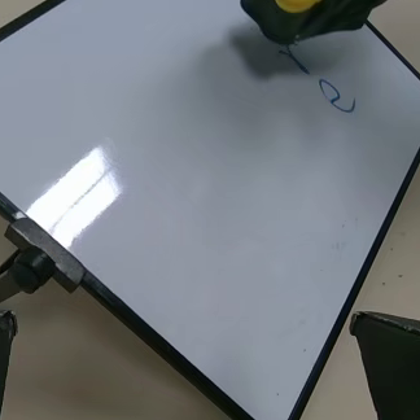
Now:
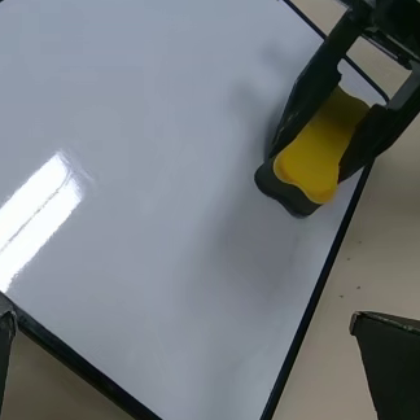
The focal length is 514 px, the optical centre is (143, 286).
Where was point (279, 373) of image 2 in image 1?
[321, 350]
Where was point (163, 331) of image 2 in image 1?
[216, 302]
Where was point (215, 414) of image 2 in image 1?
[261, 381]
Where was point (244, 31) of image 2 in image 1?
hidden
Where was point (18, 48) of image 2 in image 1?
[92, 36]
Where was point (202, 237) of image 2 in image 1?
[254, 219]
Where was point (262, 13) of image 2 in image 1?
hidden
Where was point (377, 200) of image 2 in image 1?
out of view
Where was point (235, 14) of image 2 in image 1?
hidden
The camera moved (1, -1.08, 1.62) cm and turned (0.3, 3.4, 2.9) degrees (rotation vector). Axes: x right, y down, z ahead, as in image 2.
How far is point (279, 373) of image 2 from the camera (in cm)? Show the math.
Same point in image 1: (321, 350)
Lens distortion: small
Corrected for the turn = (321, 350) rotated by (-0.3, -3.4, -2.9) degrees = (291, 343)
Shift in y = 343 − 373 = -30 px
Pixels from centre = 343 − 286 = 57 px
Depth = (focal length × move down − pixels from centre × move ahead) / shift = (514 × (-1.08) − 57 × 1.62) / (-30) = (-555.12 − 92.34) / (-30) = -647.46 / (-30) = 21.6 cm
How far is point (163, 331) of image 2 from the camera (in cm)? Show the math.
Same point in image 1: (216, 302)
Lens distortion: small
Corrected for the turn = (216, 302) rotated by (-0.3, -3.4, -2.9) degrees = (186, 302)
Shift in y = 302 − 331 = -29 px
Pixels from centre = 302 − 286 = 16 px
Depth = (focal length × move down − pixels from centre × move ahead) / shift = (514 × (-1.08) − 16 × 1.62) / (-29) = (-555.12 − 25.92) / (-29) = -581.04 / (-29) = 20.0 cm
